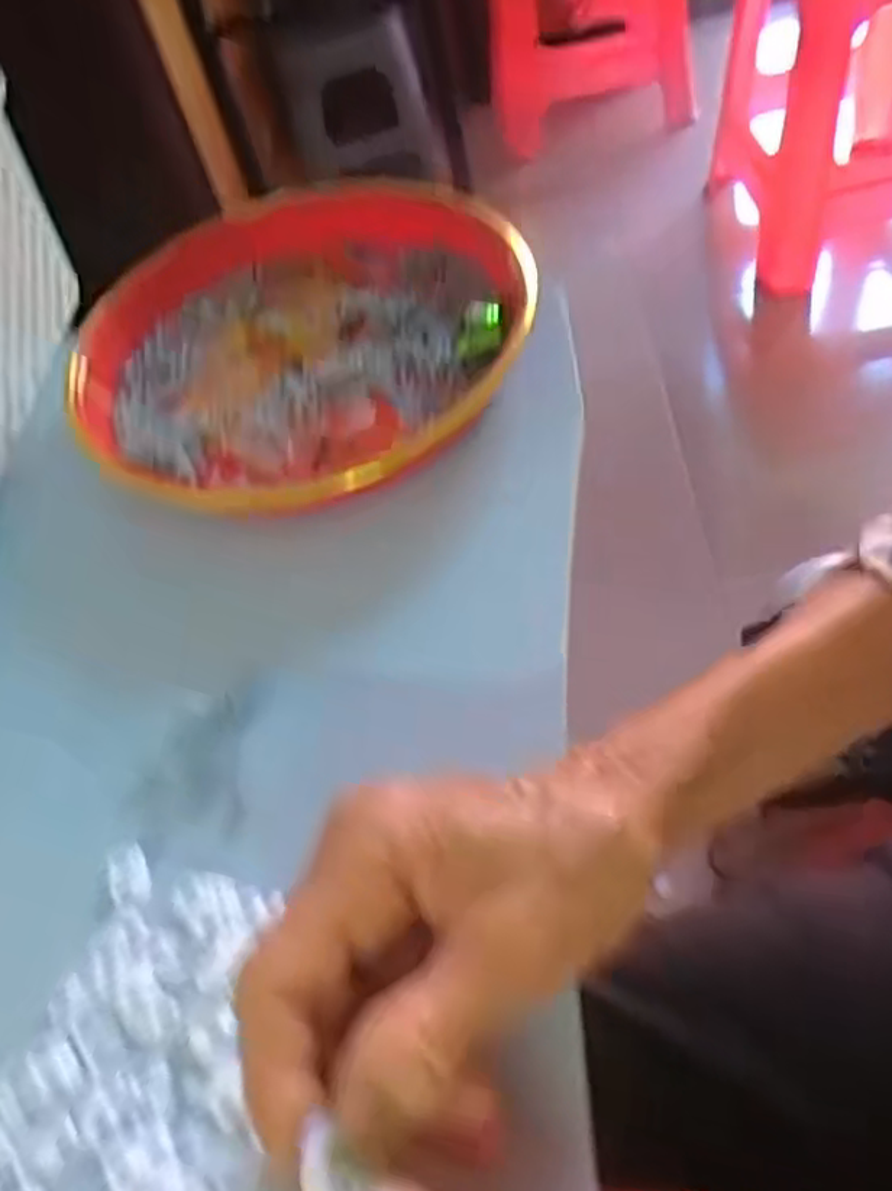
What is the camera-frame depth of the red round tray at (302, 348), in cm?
45.2
